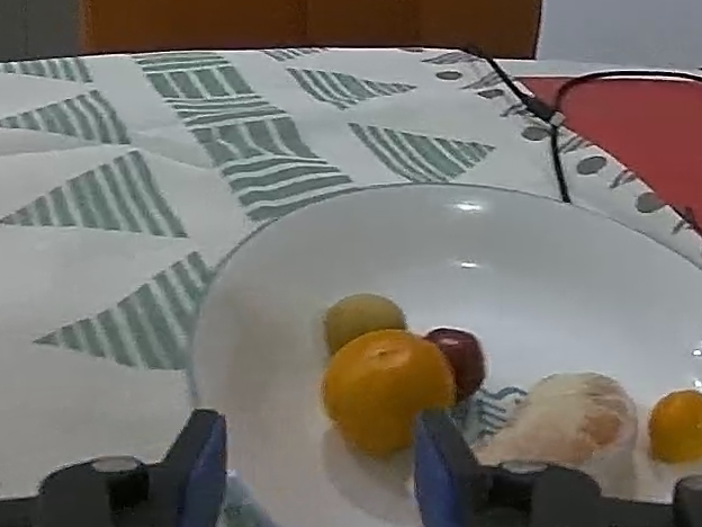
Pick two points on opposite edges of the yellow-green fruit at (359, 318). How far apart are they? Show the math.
True size ≈ 2.5 cm
Edges: (323, 330), (397, 306)
Size in the image = √((397 − 323)² + (330 − 306)²) = 78 px
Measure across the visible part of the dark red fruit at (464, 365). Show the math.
True size ≈ 2.3 cm
Edges: (445, 328), (478, 391)
Size in the image = √((478 − 445)² + (391 − 328)²) = 71 px
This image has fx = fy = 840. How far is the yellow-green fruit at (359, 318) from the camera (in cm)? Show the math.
Distance = focal length × true size / size in the image = 840 × 2.5 / 78 = 26.9 cm
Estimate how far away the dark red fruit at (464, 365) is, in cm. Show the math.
Distance = focal length × true size / size in the image = 840 × 2.3 / 71 = 27.2 cm
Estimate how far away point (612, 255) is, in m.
0.312
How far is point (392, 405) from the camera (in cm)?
23.5
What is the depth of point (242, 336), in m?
0.250
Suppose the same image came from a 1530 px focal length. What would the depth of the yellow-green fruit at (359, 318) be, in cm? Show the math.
Distance = focal length × true size / size in the image = 1530 × 2.5 / 78 = 49.0 cm
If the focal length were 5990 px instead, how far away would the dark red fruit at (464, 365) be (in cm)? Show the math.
Distance = focal length × true size / size in the image = 5990 × 2.3 / 71 = 194.0 cm
